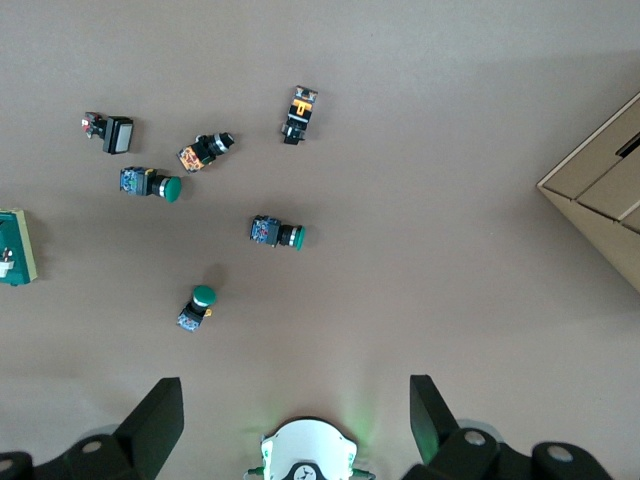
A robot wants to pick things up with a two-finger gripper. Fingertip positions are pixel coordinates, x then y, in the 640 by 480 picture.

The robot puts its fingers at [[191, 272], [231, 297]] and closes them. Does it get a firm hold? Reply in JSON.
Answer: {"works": false, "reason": "slips"}

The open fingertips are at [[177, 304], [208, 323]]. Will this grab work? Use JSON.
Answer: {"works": true}

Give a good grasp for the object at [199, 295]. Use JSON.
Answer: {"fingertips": [[184, 297], [216, 315]]}

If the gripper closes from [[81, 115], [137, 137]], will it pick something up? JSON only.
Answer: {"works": true}

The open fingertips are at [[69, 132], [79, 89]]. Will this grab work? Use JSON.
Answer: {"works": false, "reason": "misses"}

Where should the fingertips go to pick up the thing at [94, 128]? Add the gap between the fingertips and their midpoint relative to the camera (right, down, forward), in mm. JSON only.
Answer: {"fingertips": [[113, 157], [117, 107]], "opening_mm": 71, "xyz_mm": [-295, -155, 548]}

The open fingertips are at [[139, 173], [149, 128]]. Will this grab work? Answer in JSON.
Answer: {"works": false, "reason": "finger_hits_object"}

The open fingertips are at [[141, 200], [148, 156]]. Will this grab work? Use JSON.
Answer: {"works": true}

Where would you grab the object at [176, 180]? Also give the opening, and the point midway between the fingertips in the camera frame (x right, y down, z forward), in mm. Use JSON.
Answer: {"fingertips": [[152, 199], [156, 162]], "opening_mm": 58, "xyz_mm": [-249, -90, 573]}

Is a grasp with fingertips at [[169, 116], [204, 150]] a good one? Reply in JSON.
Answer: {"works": false, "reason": "finger_hits_object"}

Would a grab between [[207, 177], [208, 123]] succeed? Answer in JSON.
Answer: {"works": true}

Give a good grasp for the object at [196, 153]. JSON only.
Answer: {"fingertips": [[195, 131], [221, 165]]}

